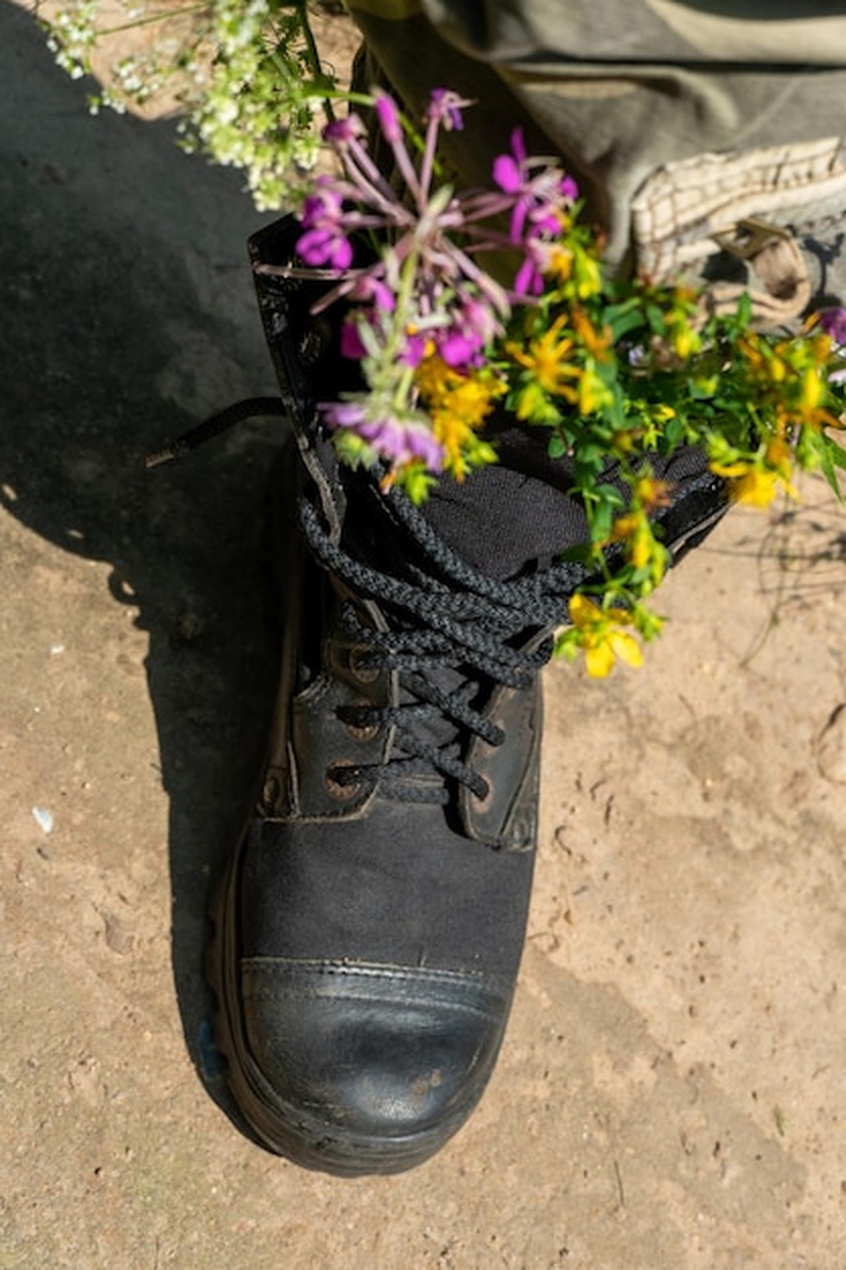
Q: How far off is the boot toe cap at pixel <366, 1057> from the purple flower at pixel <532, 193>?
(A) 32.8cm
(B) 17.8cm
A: (A) 32.8cm
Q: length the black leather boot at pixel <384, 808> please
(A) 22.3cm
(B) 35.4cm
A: (B) 35.4cm
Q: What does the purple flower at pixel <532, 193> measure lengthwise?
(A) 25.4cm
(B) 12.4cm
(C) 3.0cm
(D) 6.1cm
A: (C) 3.0cm
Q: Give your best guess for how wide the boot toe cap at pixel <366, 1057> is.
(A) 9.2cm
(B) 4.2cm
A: (A) 9.2cm
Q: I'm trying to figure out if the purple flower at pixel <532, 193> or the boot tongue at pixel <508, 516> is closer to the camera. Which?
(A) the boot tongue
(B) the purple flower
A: (B) the purple flower
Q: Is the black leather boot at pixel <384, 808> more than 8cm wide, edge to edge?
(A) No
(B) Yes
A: (B) Yes
